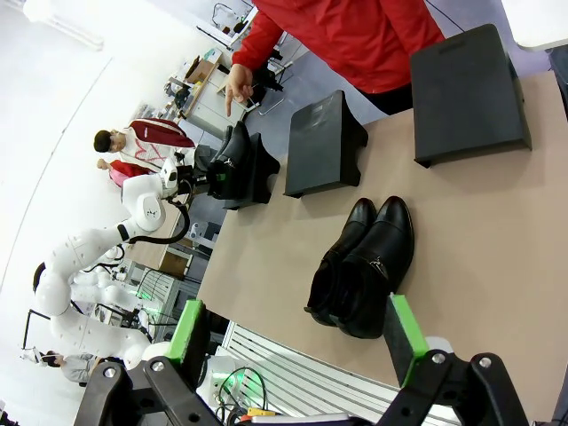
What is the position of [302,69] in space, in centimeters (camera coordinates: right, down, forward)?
(22.7, -195.3, 389.6)

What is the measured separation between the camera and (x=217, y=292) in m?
1.082

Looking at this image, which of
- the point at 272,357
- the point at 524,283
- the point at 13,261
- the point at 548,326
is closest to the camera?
the point at 548,326

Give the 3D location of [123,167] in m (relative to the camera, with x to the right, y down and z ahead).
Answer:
(-2.514, -0.811, 4.557)

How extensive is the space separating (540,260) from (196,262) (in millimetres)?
3606

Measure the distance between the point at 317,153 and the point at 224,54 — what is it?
15.427 ft

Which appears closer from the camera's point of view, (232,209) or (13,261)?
(232,209)

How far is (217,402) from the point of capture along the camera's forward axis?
94.1 centimetres

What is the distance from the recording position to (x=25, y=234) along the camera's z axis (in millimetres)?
3534

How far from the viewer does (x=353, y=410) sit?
0.625 meters

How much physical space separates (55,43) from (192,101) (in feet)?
9.646

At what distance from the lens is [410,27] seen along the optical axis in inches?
24.89

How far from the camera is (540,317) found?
321mm

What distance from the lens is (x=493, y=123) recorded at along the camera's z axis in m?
0.425

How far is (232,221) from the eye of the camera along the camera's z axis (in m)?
1.226

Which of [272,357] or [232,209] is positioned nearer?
[272,357]

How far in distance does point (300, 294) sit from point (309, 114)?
0.473m

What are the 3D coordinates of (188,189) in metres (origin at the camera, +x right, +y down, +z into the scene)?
(-0.307, -0.095, 0.995)

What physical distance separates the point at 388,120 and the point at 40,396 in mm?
4259

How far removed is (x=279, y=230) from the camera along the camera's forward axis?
3.079 ft

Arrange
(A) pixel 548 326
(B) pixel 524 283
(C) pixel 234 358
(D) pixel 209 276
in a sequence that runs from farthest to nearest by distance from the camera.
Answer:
(D) pixel 209 276
(C) pixel 234 358
(B) pixel 524 283
(A) pixel 548 326

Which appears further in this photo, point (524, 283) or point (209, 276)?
point (209, 276)

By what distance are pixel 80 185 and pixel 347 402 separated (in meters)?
4.987
